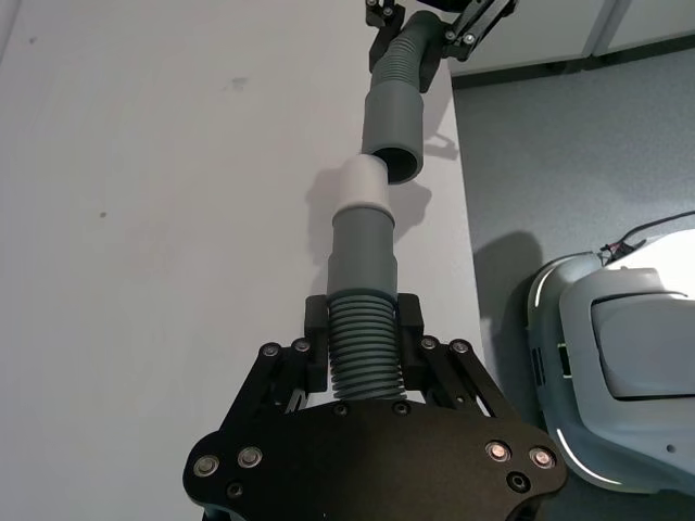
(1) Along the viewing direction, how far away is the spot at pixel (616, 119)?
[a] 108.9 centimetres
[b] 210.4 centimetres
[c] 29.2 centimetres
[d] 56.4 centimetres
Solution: [a] 108.9 centimetres
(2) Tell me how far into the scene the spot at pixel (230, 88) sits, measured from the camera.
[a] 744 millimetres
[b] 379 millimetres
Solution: [b] 379 millimetres
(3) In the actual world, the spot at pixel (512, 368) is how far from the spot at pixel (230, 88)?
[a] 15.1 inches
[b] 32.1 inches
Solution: [b] 32.1 inches
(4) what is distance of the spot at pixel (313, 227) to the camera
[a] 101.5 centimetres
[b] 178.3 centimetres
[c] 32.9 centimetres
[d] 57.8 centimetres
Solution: [c] 32.9 centimetres
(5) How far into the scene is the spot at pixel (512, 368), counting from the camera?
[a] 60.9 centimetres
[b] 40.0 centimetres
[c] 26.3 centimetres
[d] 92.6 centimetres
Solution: [d] 92.6 centimetres
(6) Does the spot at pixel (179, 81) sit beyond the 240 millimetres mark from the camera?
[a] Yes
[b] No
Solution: [a] Yes
